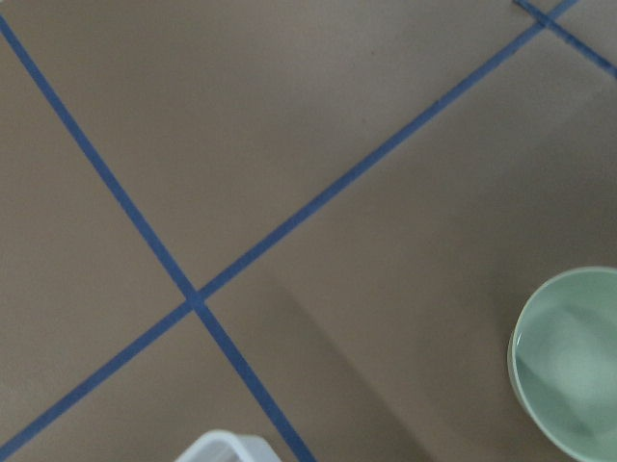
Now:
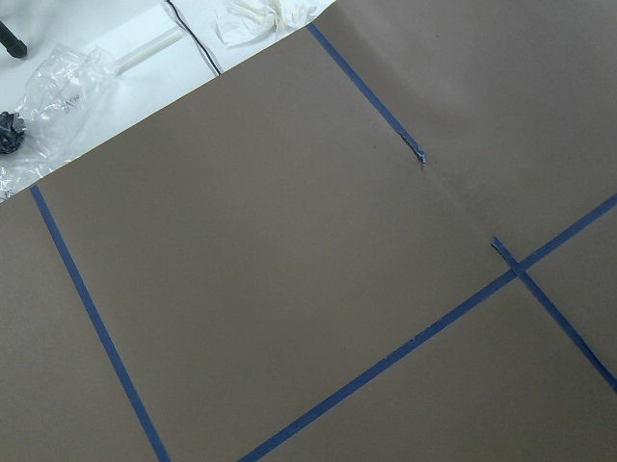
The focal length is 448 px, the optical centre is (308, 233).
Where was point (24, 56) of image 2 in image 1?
out of view
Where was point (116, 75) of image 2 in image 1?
out of view
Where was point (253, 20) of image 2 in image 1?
out of view
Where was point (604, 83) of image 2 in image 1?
out of view
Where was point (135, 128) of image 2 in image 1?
out of view
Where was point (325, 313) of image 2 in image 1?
[332, 132]
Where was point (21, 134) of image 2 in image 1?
out of view
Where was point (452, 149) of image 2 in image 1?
out of view
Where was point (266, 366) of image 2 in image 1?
[272, 191]
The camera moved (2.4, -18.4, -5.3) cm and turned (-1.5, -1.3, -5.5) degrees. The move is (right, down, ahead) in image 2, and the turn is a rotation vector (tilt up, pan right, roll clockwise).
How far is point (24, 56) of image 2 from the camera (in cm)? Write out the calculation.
Same point in image 1: out of view, so can't triangulate
Depth by eye ≈ 70.9 cm
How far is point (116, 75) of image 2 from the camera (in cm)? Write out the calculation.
Same point in image 1: out of view, so can't triangulate
Depth by eye ≈ 69.0 cm
